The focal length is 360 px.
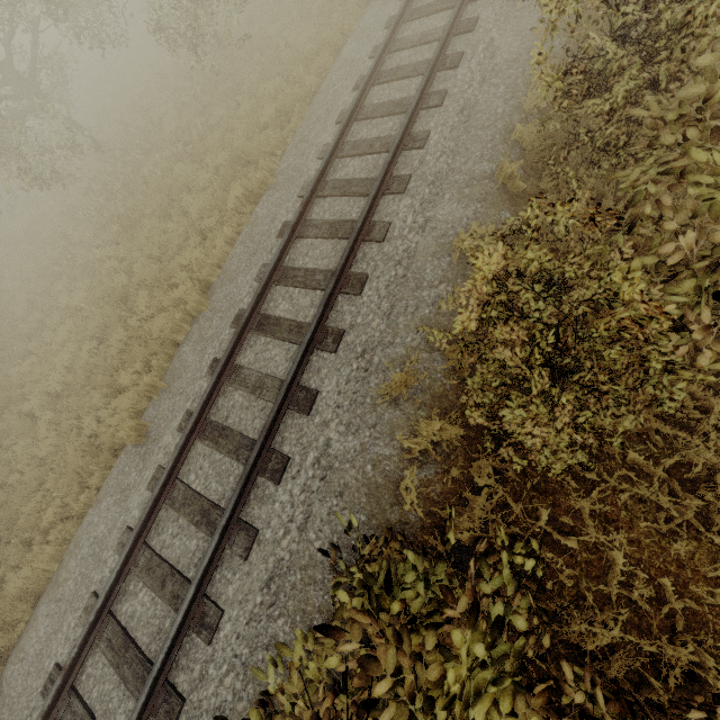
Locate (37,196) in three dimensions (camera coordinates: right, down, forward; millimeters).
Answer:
(-14773, -7502, 16500)

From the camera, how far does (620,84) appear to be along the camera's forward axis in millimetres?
3607

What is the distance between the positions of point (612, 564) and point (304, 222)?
6.99 m

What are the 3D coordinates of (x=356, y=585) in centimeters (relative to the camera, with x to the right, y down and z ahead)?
(-3, 171, 273)

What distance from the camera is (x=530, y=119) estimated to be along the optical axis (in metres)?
6.18

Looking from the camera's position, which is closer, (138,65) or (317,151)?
(317,151)

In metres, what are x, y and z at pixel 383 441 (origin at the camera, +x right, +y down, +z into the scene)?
(0.31, 1.10, 4.86)

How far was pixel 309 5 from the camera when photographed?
12180mm

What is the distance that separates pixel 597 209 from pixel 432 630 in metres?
2.43

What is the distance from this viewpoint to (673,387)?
2.05m

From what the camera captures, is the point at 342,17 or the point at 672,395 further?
the point at 342,17

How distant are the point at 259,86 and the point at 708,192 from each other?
13.2 metres

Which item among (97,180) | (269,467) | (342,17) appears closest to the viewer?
(269,467)

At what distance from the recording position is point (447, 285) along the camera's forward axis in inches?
213

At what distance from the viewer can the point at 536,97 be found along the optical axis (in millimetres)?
6012

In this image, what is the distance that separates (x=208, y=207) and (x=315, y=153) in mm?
3350

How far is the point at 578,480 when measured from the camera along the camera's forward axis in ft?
13.9

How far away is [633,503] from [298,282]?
18.6 ft

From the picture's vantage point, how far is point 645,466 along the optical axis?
3.93 meters

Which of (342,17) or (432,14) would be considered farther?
(342,17)

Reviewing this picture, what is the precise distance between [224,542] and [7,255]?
17.0 metres

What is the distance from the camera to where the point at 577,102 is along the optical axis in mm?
4066

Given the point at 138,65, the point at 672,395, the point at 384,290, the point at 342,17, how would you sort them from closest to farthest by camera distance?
the point at 672,395
the point at 384,290
the point at 342,17
the point at 138,65
